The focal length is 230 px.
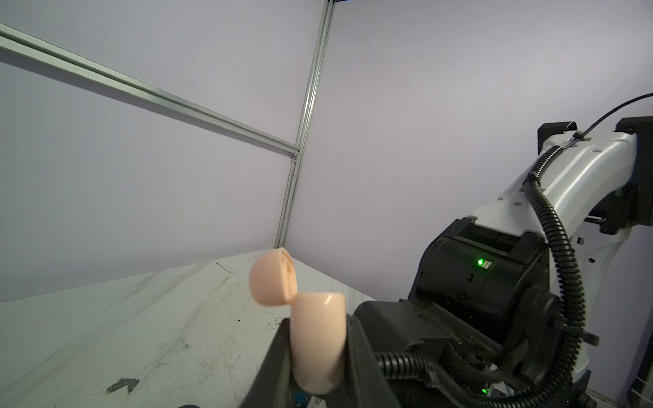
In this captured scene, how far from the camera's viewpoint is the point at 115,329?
379 mm

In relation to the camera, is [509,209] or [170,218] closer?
[509,209]

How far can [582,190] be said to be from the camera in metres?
0.192

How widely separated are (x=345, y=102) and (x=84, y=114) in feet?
2.351

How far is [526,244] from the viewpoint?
162mm

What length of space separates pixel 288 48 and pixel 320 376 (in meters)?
0.903

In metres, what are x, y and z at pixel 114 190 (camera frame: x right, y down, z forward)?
(-0.438, -0.021, 0.489)

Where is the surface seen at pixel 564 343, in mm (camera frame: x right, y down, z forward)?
(139, 76, 130)

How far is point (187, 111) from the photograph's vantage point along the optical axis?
551 millimetres

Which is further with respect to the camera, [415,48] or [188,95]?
[415,48]

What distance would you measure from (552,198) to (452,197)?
1.760 feet

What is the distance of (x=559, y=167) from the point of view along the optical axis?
205 mm

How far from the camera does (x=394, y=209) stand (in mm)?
768

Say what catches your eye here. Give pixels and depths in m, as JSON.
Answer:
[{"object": "pink charging case", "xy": [319, 339], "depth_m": 0.075}]

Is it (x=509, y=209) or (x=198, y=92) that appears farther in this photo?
(x=198, y=92)

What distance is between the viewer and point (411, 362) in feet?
0.391

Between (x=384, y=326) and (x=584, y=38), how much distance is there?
2.777 feet

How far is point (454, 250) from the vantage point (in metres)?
0.186
